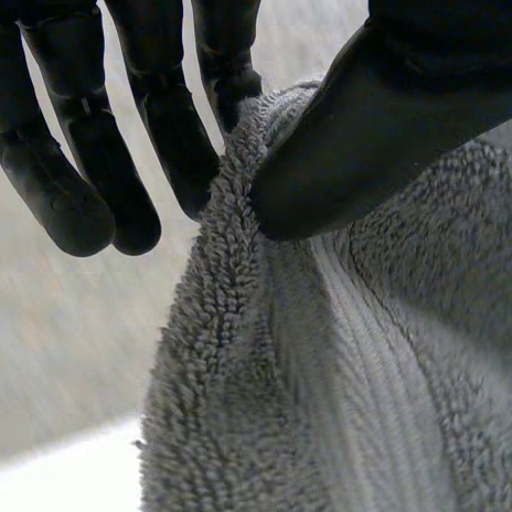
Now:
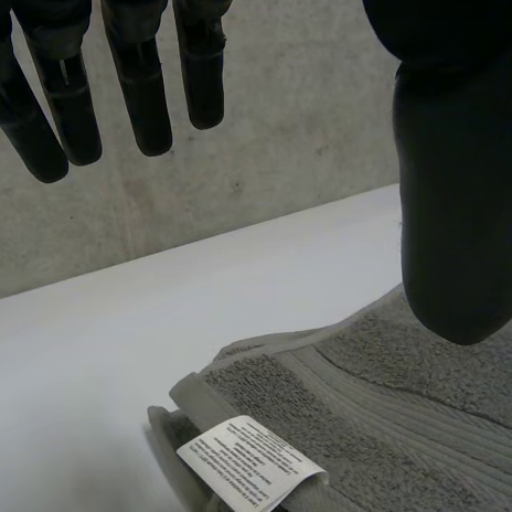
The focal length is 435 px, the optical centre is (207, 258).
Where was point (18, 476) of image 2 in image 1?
out of view
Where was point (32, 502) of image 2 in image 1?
out of view
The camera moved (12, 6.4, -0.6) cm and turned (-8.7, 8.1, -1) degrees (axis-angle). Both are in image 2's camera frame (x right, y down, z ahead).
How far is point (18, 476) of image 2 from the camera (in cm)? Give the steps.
Match in image 1: out of view, so can't triangulate
Depth ≈ 28.9 cm
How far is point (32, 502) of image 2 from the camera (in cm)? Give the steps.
Match in image 1: out of view, so can't triangulate
Depth ≈ 26.7 cm
